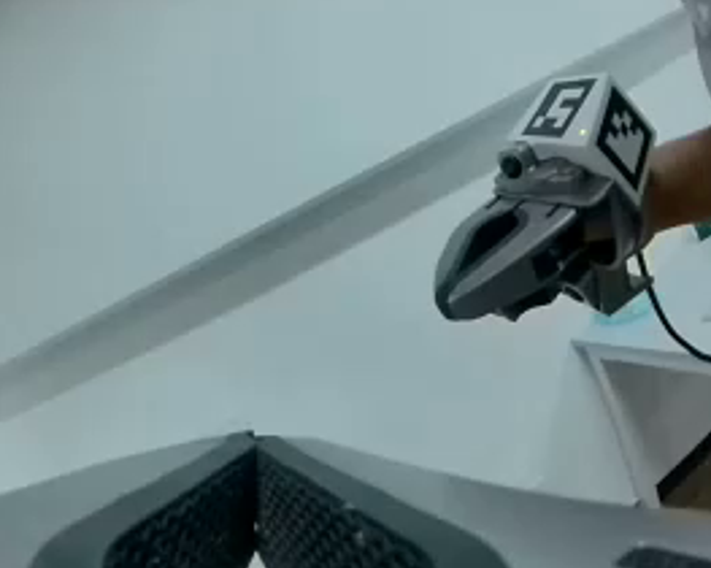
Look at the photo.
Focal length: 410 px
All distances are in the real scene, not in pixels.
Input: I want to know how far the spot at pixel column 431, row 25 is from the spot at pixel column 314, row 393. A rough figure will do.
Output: approx 1.11 meters
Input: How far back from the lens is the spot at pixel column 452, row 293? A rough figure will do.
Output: Roughly 0.27 meters.
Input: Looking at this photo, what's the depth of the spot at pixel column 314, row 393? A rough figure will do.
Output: That's 1.17 meters.
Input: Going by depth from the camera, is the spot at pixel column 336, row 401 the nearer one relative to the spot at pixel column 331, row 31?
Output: no
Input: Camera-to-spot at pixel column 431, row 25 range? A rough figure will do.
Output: I'd say 1.05 meters.
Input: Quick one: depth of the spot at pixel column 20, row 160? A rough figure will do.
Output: 0.89 meters.
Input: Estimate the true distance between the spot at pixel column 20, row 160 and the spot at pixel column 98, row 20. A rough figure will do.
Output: Approximately 0.51 meters.
